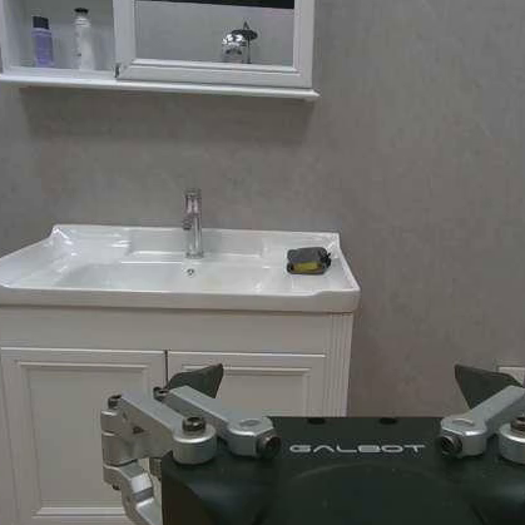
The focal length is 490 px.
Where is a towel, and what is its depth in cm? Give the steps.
Location: (307, 261)
Endpoints: (287, 261), (331, 261)
Span in the image = 331 - 287 = 44 px
Real span ≈ 11.4 cm
Depth = focal length × real span / span in the image = 490 × 11.4 / 44 = 127.0 cm
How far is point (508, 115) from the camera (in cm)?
138.5
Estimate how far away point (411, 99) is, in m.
1.361
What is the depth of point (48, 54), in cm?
121.1
